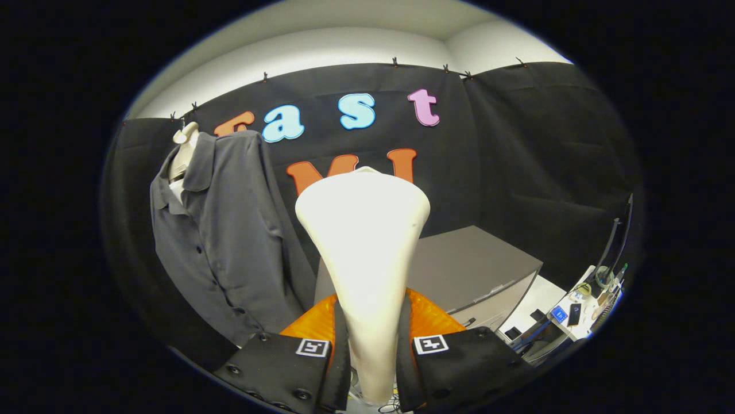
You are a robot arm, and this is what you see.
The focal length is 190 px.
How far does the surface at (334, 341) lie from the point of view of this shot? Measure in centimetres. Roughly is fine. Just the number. 7
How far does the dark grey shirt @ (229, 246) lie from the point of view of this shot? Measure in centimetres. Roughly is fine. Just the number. 27
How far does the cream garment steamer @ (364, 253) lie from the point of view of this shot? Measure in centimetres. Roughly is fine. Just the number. 11
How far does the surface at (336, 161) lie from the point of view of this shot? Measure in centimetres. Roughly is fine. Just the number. 92
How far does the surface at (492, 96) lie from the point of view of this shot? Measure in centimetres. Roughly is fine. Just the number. 74
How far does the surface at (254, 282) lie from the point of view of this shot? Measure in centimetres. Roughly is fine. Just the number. 28
